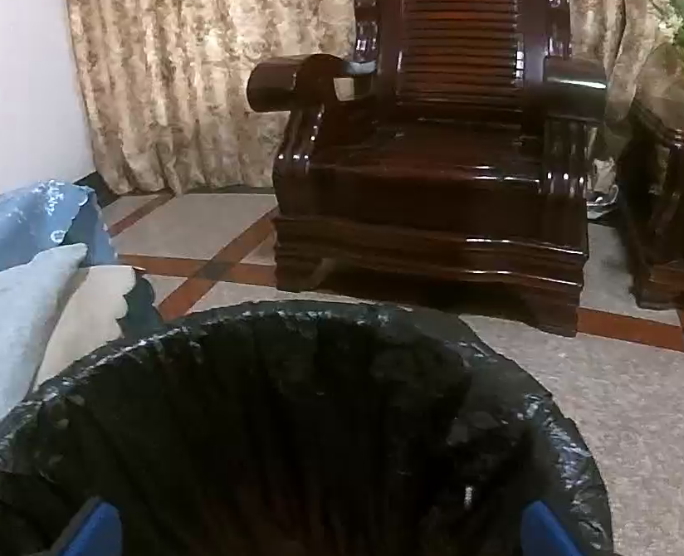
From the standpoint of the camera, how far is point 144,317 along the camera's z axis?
550mm

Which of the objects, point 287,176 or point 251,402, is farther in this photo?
point 287,176

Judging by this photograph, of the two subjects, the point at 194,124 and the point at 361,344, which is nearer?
the point at 361,344

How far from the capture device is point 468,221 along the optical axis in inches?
43.86

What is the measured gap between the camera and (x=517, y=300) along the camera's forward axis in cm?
124.7

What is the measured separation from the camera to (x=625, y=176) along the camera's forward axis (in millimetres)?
1536

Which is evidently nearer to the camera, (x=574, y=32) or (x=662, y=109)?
(x=662, y=109)

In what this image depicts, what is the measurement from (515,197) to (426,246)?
0.239m

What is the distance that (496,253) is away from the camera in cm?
110.4

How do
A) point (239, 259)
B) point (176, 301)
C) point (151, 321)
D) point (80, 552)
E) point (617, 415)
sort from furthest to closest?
point (239, 259), point (176, 301), point (617, 415), point (151, 321), point (80, 552)

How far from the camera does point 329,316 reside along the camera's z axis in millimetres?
319

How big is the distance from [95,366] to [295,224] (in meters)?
1.019

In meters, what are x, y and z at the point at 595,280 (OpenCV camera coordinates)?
(0.711, -0.015, 1.309)

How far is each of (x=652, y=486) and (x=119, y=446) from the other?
0.835 m

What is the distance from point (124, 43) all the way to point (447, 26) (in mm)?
1499

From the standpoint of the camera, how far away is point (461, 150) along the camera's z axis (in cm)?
125.5

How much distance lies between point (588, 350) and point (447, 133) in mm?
742

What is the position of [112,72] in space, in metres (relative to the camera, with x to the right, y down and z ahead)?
(-1.084, -1.044, 2.163)

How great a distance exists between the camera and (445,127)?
4.928 ft

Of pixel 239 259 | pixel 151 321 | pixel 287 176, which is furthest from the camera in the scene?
pixel 239 259

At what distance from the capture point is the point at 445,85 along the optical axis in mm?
1516

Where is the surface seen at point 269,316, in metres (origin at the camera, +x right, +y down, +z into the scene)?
(-0.047, 0.025, 0.329)

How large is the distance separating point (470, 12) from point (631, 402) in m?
1.230
